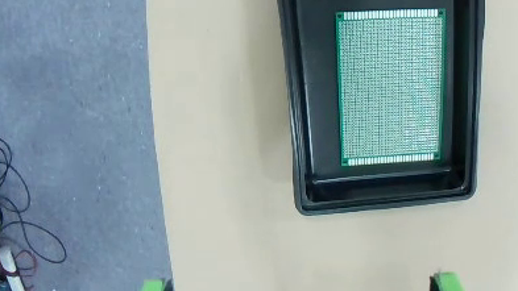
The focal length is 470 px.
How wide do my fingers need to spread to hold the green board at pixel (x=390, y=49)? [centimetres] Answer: 8.0 cm
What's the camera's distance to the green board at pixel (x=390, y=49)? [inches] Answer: 13.3 in
